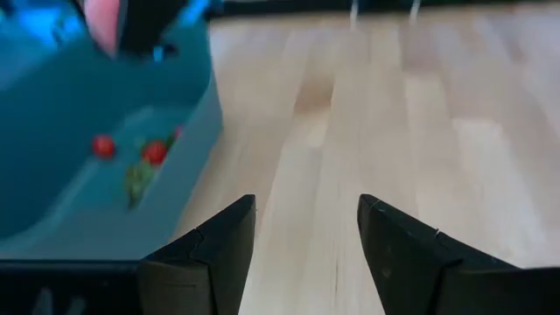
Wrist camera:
Pixel (160, 180) or the tub at pixel (52, 97), which one's closer? -> pixel (160, 180)
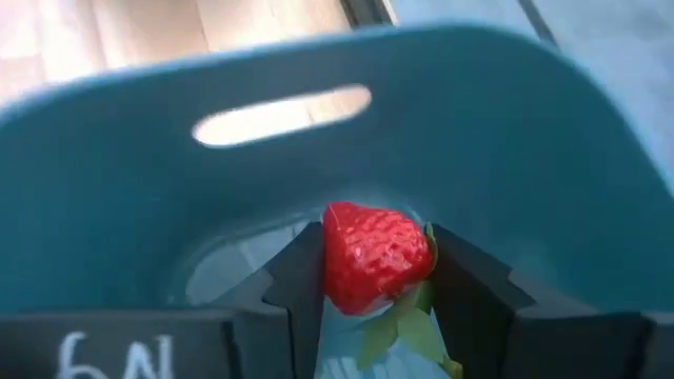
Pixel (4, 222) or pixel (358, 188), which one's closer? -> pixel (4, 222)
